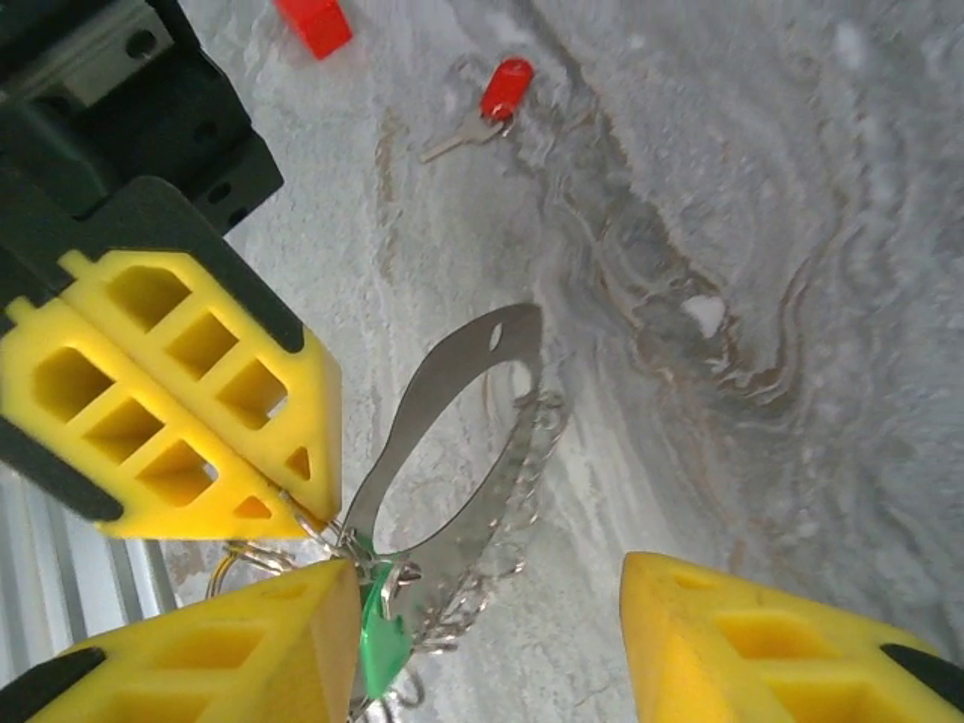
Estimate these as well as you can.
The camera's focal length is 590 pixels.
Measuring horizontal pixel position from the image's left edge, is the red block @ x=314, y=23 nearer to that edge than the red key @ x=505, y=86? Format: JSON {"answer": "yes"}
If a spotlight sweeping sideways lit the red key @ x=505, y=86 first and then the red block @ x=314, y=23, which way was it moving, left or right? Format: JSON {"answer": "left"}
